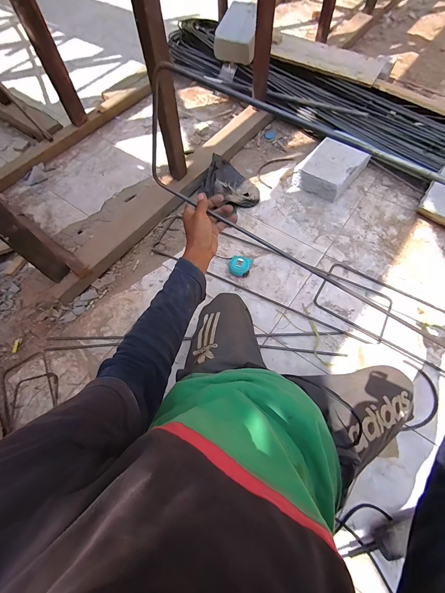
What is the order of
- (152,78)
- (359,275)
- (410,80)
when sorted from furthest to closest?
(410,80) → (359,275) → (152,78)

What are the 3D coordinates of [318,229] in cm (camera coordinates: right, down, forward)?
(39.1, -27.2, 108.3)

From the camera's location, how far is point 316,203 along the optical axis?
115.0cm

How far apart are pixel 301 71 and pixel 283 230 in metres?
0.97

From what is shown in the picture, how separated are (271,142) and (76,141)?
100.7cm

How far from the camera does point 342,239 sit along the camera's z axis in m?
1.06

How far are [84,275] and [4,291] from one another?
38.5 centimetres

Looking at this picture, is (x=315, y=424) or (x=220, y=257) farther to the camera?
(x=220, y=257)

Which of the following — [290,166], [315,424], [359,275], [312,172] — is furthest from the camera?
[290,166]

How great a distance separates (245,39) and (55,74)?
898 mm

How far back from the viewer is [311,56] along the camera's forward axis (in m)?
1.40

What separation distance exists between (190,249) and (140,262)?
2.146 ft

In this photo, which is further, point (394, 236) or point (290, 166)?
point (290, 166)

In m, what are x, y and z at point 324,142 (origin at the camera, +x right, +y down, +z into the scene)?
(0.438, -0.664, 1.145)

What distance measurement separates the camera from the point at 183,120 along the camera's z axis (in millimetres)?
1461

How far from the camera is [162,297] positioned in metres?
0.44

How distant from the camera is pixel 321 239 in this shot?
3.488ft

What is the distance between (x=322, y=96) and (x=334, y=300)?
3.553 ft

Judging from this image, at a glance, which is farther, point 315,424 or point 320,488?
point 315,424

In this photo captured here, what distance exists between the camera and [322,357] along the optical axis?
2.797ft

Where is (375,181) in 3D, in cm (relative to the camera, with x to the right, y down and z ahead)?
(68.9, -51.6, 119.3)

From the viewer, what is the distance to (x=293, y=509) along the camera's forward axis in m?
0.28

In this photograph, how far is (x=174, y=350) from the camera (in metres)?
0.44
